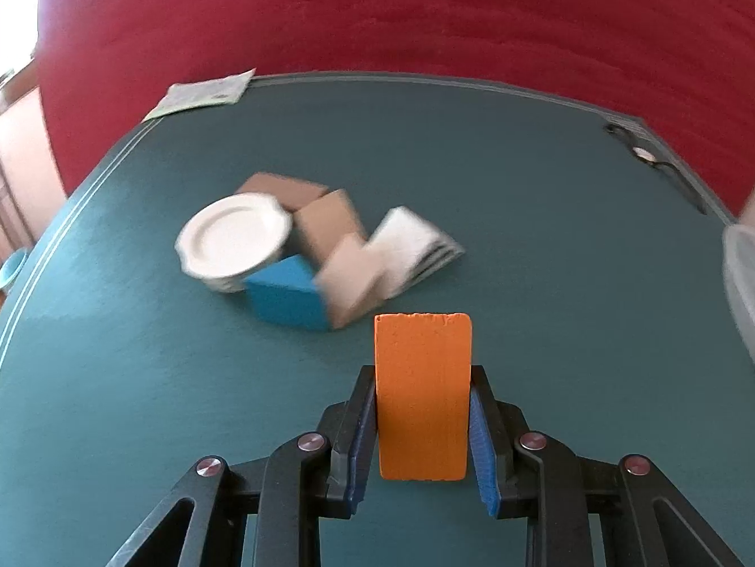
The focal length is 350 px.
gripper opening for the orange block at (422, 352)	2.9 cm
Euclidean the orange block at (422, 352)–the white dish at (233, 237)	13.1 cm
